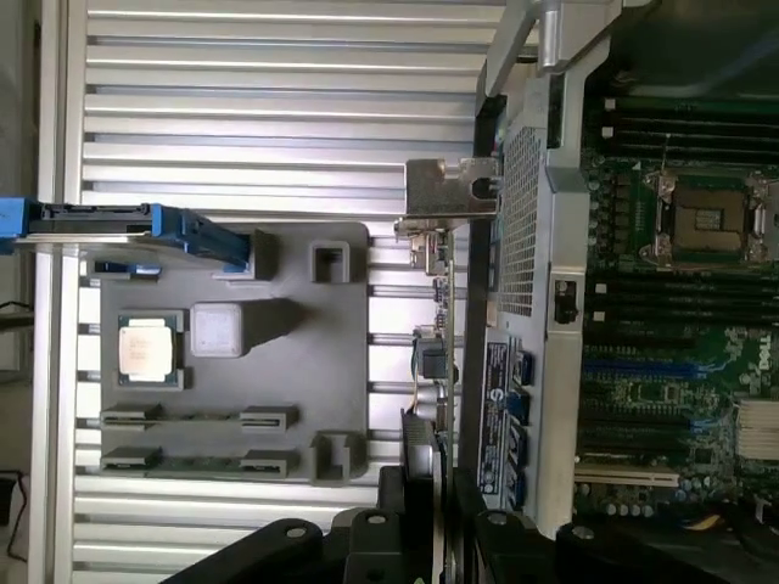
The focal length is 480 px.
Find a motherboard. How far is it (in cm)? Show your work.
Location: (679, 392)
Endpoints: (676, 100), (676, 511)
Apparent size = 511 - 100 = 411 px
True size ≈ 31.0 cm
Depth = focal length × true size / apparent size = 480 × 31.0 / 411 = 36.2 cm
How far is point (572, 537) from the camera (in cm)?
9.7
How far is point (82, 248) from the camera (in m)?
0.259
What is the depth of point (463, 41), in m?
0.380
